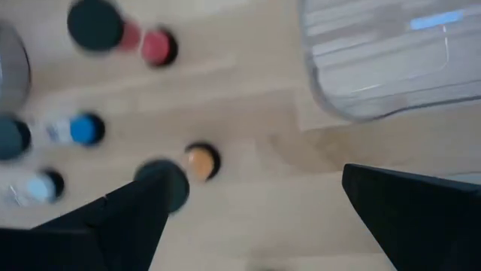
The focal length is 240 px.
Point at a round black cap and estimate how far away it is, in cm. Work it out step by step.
Position in the image: (94, 21)
Edges: (68, 25), (123, 25)
Span in the image = 123 - 68 = 55 px
True span ≈ 4.3 cm
Depth = focal length · true span / span in the image = 240 · 4.3 / 55 = 18.8 cm
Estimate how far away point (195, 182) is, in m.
0.289
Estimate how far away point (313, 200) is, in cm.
26.3
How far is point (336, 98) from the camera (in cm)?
24.6
